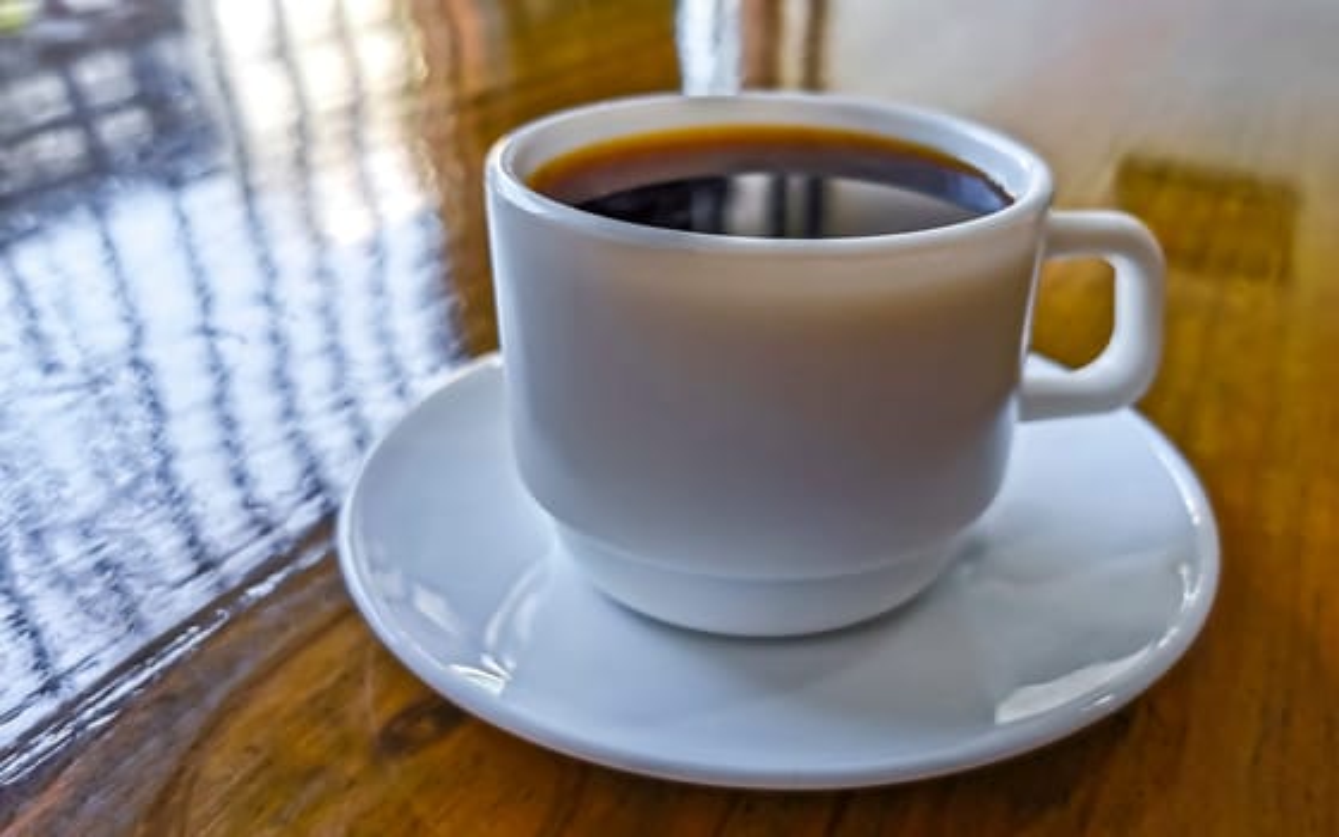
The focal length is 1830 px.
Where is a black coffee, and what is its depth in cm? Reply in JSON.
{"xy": [773, 182], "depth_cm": 30.5}
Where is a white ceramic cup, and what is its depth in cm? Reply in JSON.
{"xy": [785, 371], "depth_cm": 25.7}
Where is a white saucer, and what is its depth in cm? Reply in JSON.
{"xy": [785, 704], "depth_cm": 26.2}
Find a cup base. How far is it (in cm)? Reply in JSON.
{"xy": [754, 596], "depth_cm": 27.2}
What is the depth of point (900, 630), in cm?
27.9
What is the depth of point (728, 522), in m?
0.266
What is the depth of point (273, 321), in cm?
37.8
